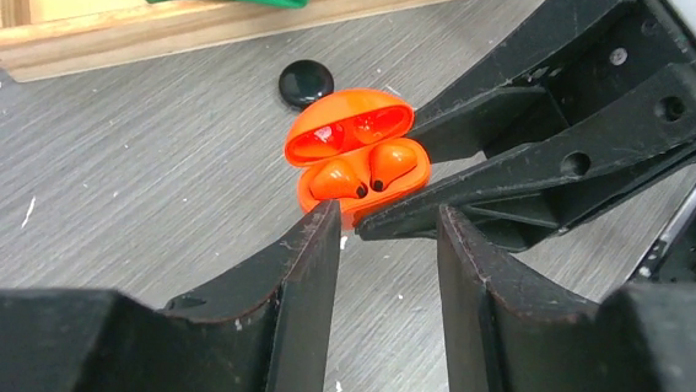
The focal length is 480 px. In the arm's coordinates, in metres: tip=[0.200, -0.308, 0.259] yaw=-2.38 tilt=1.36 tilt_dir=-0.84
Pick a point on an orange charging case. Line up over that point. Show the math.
Orange charging case: at (352, 119)
Where the gripper would land: (376, 237)
Offset right in the picture ≈ -0.011 m
Offset up in the picture ≈ 0.032 m
Picture right, in the arm's axes = (cos(yaw), sin(yaw)) = (cos(-2.38), sin(-2.38)) = (-0.724, -0.690)
Picture up, in the arm's axes = (-sin(yaw), cos(yaw)) = (0.690, -0.724)
Move = offset right × picture right + offset up × picture up = -0.011 × (-0.724, -0.690) + 0.032 × (0.690, -0.724) = (0.030, -0.016) m
Goal = tip + move = (0.200, -0.308) + (0.030, -0.016) = (0.230, -0.324) m
Distance to move = √(0.030² + (-0.016)²) = 0.034 m
Lined up already (within 0.02 m)? 0.034 ≥ 0.02, so no
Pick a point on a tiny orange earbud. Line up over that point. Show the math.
Tiny orange earbud: at (394, 159)
Where the gripper would land: (376, 237)
Offset right in the picture ≈ 0.004 m
Offset up in the picture ≈ 0.023 m
Picture right, in the arm's axes = (cos(yaw), sin(yaw)) = (cos(-2.38), sin(-2.38)) = (-0.724, -0.690)
Picture up, in the arm's axes = (-sin(yaw), cos(yaw)) = (0.690, -0.724)
Move = offset right × picture right + offset up × picture up = 0.004 × (-0.724, -0.690) + 0.023 × (0.690, -0.724) = (0.013, -0.019) m
Goal = tip + move = (0.200, -0.308) + (0.013, -0.019) = (0.213, -0.327) m
Distance to move = √(0.013² + (-0.019)²) = 0.023 m
Lined up already (within 0.02 m)? 0.023 ≥ 0.02, so no
